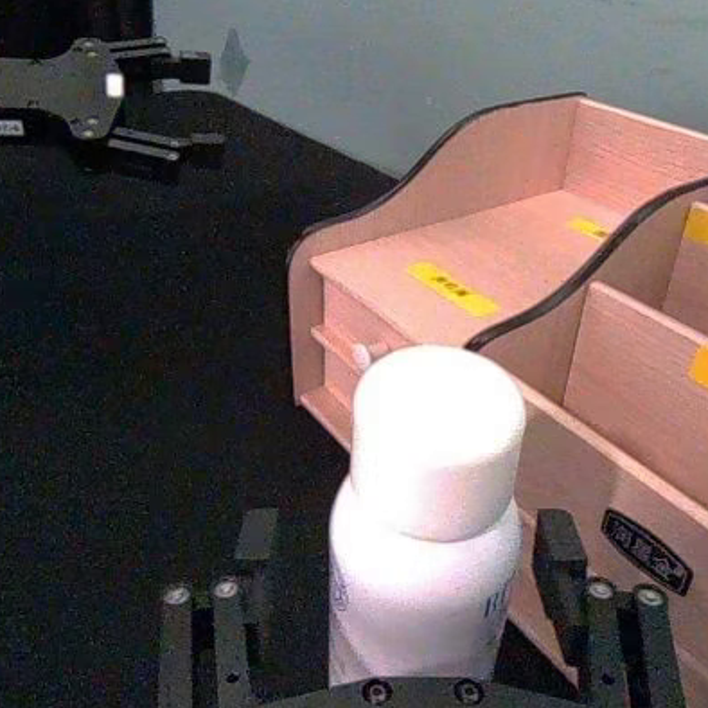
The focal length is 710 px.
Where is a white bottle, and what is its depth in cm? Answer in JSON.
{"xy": [424, 514], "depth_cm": 13.7}
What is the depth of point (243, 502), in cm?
30.7
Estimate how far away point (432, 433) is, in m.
0.134
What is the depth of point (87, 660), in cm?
24.2
